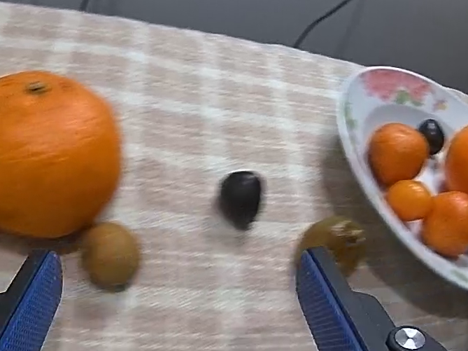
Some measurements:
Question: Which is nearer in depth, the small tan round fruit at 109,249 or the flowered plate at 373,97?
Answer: the small tan round fruit

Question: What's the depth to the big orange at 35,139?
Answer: about 150 mm

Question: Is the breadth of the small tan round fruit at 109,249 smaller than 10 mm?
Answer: nope

